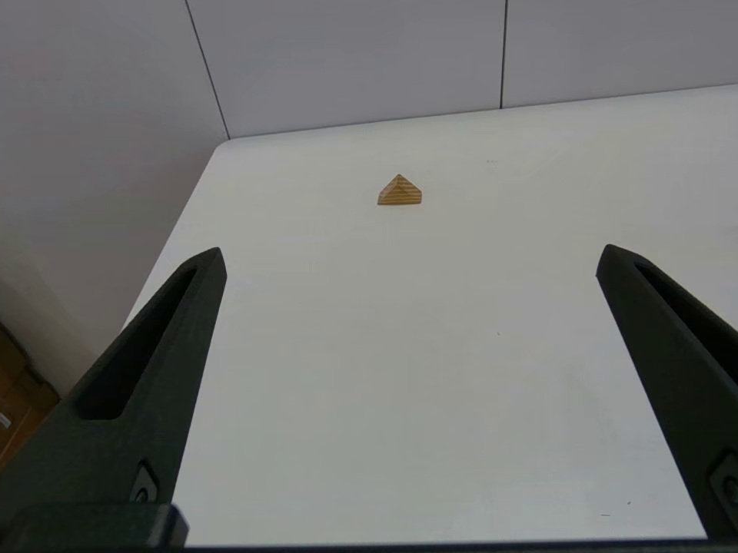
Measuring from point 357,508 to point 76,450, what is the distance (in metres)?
0.257

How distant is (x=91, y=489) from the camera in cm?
6.5

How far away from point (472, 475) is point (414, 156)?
420 mm

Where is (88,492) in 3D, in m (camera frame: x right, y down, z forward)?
(-0.036, 0.028, 0.064)

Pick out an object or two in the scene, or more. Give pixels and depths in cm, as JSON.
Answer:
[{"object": "triangular block", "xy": [398, 190], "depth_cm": 54.5}]

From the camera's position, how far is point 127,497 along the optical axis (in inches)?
2.76

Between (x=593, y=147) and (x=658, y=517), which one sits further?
(x=593, y=147)

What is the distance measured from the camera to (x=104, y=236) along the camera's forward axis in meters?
0.863

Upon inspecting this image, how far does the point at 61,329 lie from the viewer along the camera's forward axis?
3.579ft

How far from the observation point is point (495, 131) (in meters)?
0.649

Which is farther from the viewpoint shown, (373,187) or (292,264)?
(373,187)

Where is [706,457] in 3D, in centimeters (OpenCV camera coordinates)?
(5.5, 3.0, 7.9)

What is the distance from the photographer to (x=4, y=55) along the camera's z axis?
2.194 feet

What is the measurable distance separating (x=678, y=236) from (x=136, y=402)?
49.5 cm

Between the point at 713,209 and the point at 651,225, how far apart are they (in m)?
0.069

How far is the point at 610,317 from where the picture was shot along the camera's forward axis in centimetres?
38.5

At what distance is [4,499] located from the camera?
0.208 ft
